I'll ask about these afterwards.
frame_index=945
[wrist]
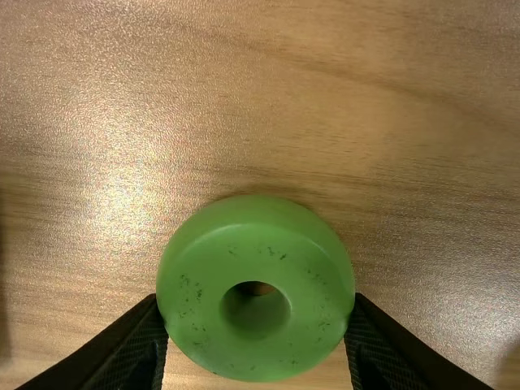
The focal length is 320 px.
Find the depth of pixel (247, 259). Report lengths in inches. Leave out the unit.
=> 2.9
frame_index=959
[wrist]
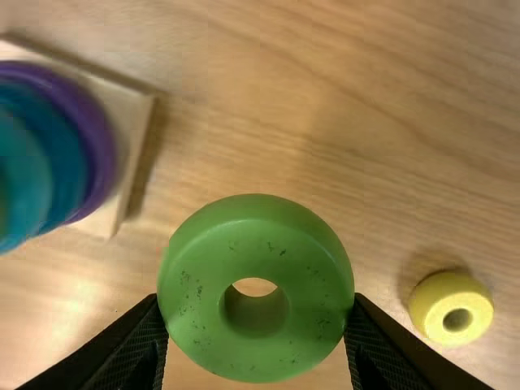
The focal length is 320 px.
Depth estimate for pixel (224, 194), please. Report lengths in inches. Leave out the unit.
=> 7.4
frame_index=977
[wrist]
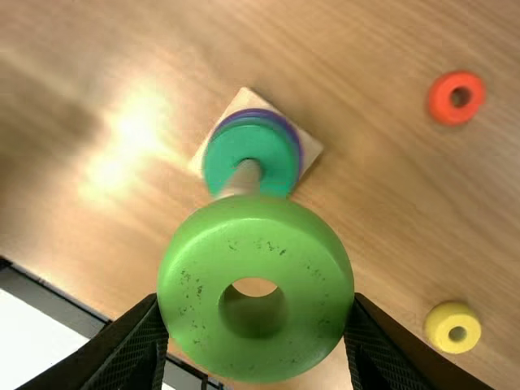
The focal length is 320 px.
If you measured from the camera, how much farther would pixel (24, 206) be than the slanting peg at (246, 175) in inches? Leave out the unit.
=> 5.2
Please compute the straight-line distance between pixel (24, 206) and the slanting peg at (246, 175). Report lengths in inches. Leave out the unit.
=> 10.1
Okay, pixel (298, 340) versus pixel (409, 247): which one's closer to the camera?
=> pixel (298, 340)
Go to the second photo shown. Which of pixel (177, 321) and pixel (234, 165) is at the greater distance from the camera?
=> pixel (234, 165)
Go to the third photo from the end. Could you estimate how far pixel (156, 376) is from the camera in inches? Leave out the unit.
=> 3.4
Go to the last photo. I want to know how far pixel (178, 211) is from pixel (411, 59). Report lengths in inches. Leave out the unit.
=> 9.7
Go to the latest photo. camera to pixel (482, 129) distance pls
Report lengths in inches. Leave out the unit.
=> 10.8
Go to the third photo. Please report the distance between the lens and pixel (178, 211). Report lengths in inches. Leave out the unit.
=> 11.8
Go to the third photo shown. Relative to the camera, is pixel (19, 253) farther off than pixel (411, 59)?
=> yes
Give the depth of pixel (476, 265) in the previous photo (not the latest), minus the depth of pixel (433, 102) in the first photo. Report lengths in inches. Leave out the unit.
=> 4.9
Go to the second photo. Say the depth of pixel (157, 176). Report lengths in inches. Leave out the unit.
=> 7.3
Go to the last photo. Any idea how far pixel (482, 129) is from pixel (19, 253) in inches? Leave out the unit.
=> 17.8
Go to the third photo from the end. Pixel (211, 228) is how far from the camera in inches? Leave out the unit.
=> 2.9
